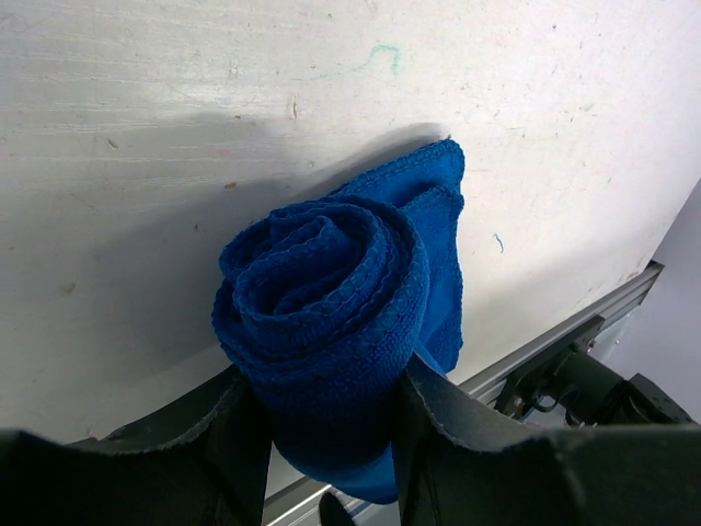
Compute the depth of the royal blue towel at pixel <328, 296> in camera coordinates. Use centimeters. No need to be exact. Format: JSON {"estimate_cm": 9}
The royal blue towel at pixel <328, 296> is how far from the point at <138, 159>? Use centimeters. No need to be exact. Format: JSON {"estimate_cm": 6}
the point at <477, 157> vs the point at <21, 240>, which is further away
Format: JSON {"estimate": "point at <477, 157>"}
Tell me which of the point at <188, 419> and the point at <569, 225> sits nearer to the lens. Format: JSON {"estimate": "point at <188, 419>"}
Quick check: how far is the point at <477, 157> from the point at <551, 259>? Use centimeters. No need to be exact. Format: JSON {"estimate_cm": 17}
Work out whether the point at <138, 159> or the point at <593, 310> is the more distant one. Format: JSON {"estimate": "point at <593, 310>"}
